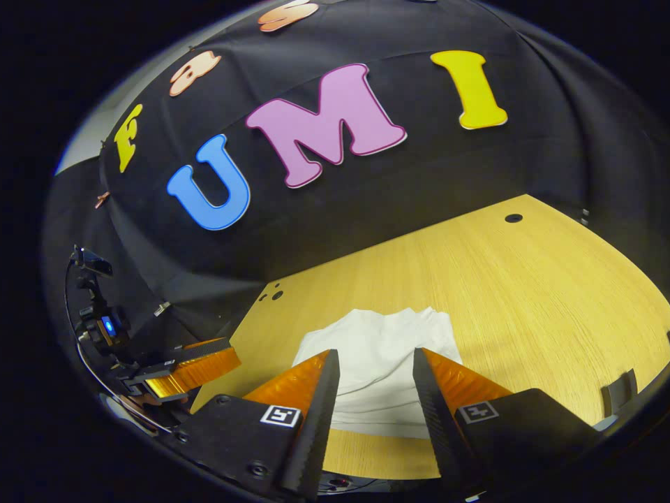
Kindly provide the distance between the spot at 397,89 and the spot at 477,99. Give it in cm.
About 22.6 centimeters.
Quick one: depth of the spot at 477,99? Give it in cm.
About 38.0 centimeters.
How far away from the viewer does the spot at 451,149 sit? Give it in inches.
About 19.8 inches.
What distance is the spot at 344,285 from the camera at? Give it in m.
About 0.653 meters.
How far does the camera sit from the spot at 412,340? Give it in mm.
About 315 millimeters.
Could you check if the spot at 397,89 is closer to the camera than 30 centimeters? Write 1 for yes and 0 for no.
0
